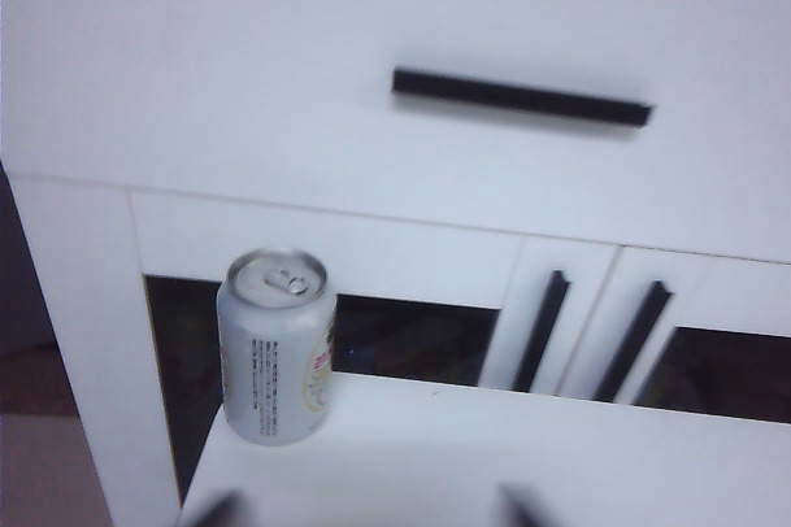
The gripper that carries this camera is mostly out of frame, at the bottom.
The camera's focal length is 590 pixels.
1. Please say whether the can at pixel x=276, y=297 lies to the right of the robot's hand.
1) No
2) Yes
1)
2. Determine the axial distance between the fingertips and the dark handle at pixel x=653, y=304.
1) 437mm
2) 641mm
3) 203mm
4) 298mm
4)
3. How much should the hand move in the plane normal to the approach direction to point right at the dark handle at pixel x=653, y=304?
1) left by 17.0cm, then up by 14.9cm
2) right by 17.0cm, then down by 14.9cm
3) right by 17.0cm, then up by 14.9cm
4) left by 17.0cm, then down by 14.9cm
2)
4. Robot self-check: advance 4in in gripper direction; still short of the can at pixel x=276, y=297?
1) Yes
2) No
1)
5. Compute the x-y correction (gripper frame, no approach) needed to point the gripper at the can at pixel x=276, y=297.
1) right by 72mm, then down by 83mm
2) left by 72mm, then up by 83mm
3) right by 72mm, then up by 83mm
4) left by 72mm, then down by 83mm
4)
